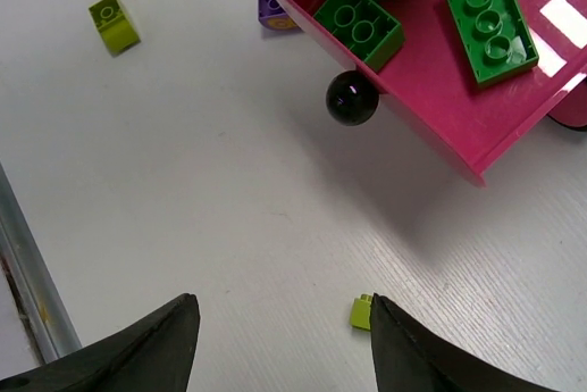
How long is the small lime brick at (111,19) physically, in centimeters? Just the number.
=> 5.5
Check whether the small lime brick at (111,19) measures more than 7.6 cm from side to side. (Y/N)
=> N.
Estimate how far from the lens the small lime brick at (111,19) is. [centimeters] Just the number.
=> 43.7
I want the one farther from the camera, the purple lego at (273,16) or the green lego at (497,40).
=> purple lego
